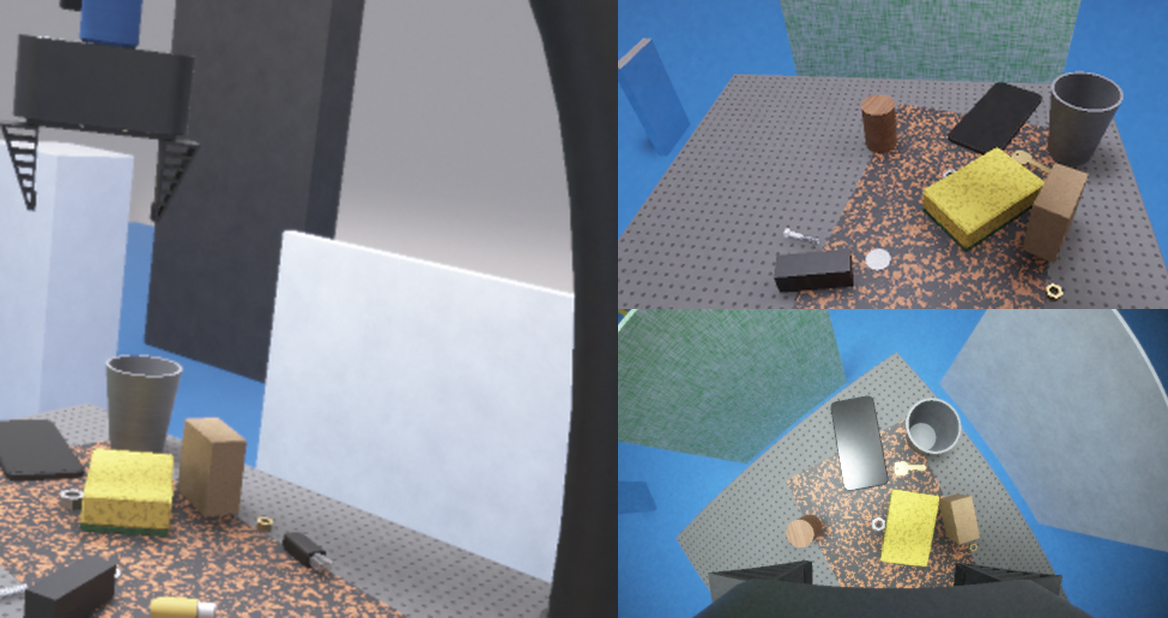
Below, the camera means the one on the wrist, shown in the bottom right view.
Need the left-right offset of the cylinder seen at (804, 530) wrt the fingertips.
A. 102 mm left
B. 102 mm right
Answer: A. 102 mm left
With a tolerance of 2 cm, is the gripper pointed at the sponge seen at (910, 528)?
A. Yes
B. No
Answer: B. No
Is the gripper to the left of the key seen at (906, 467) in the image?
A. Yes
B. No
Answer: A. Yes
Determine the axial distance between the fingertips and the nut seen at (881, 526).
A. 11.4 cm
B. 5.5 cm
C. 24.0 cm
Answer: C. 24.0 cm
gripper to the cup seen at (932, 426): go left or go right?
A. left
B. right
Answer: B. right
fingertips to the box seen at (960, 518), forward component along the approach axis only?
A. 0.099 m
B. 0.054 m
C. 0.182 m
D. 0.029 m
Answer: C. 0.182 m
